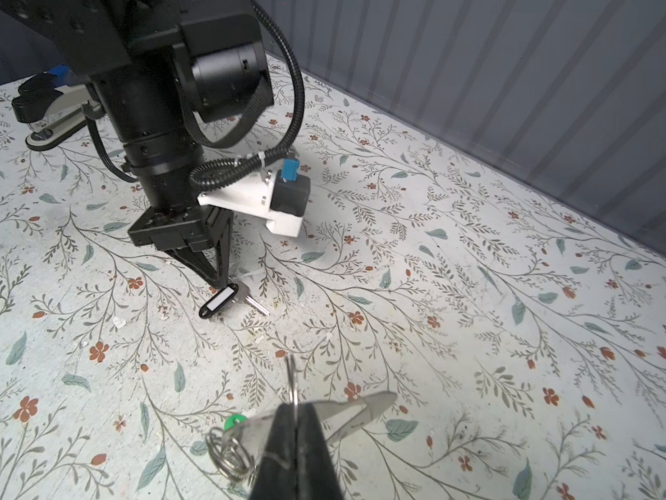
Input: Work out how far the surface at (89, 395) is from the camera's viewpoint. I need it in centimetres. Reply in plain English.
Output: The scene depth at the surface at (89, 395) is 24.9 centimeters.
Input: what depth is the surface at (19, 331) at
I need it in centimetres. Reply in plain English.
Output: The surface at (19, 331) has a depth from the camera of 26.4 centimeters.
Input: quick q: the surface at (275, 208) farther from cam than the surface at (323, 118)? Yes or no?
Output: no
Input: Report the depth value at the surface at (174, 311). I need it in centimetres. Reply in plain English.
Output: The surface at (174, 311) sits 30.8 centimeters from the camera.
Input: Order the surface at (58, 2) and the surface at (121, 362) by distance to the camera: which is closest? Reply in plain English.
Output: Between the surface at (58, 2) and the surface at (121, 362), the one more in the foreground is the surface at (58, 2).
